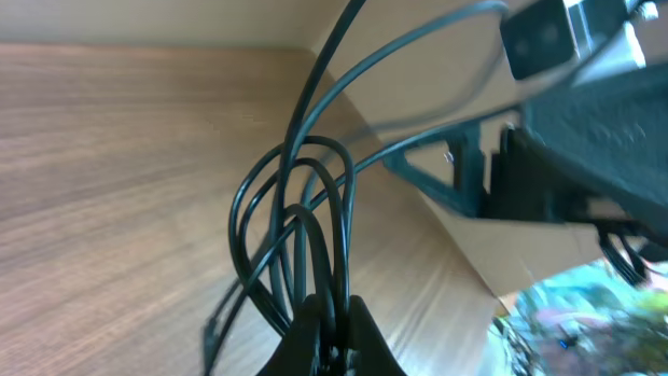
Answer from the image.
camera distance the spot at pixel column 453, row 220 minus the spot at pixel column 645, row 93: 72.0 cm.
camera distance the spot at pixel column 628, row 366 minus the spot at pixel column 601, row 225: 171.6 cm.
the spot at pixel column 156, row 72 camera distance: 56.2 cm.
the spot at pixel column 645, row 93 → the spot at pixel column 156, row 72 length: 61.1 cm.
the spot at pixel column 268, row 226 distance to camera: 51.3 cm.
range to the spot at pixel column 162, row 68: 57.3 cm.
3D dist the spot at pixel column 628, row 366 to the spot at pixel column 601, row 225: 247.3 cm.
